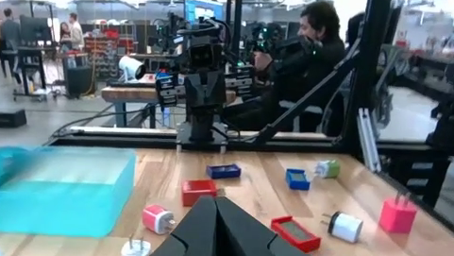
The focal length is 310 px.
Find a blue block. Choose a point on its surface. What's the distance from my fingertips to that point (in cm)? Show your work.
Where the fingertips would meet: at (214, 216), depth: about 11.0 cm
Blue block: at (218, 172), depth: about 60.4 cm
Forward = object depth - fingertip depth = 60.4 - 11.0 = 49.4 cm
Right of the fingertips: about 5.5 cm
Down from the fingertips: about 0.0 cm
Distance = sqrt(forward^2 + right^2 + down^2) = sqrt(49.4^2 + 5.5^2 + 0.0^2) = 49.7 cm
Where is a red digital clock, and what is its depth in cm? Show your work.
Pixel: (288, 229)
Edges: (275, 218), (315, 248)
Apparent size = sqrt((315 - 275)^2 + (248 - 218)^2) = 50 px
Actual size: about 6.8 cm
Depth = focal length * actual size / apparent size = 310 * 6.8 / 50 = 42.2 cm
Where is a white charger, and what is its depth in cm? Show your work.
Pixel: (344, 224)
Edges: (337, 237), (345, 214)
Apparent size = sqrt((345 - 337)^2 + (237 - 214)^2) = 24 px
Actual size: about 3.4 cm
Depth = focal length * actual size / apparent size = 310 * 3.4 / 24 = 43.9 cm
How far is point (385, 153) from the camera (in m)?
0.751
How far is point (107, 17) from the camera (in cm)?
389.4
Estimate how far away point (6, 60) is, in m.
4.316
